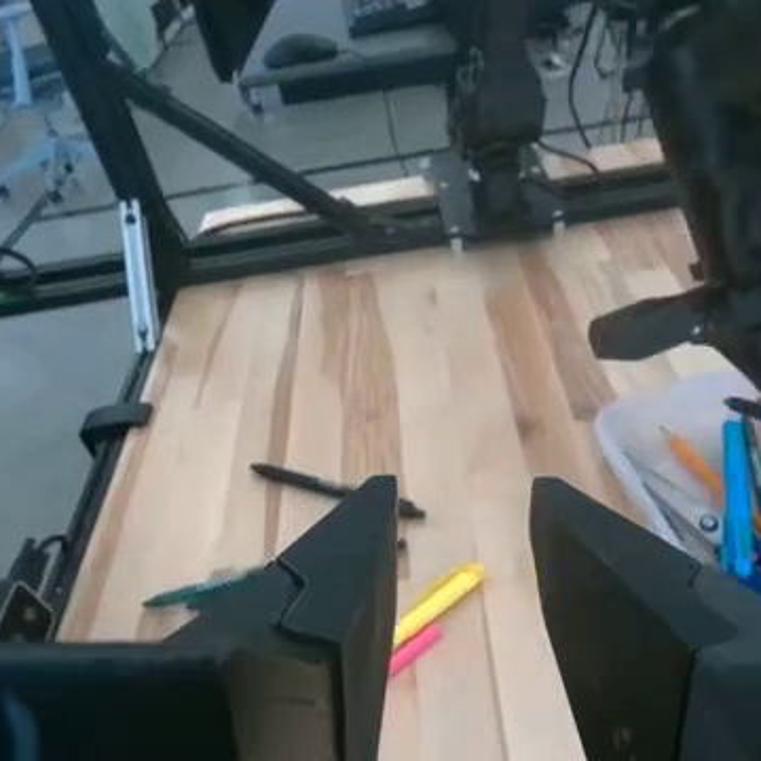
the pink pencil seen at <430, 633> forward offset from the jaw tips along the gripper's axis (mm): 226
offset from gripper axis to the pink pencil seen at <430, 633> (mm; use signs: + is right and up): 6, -219
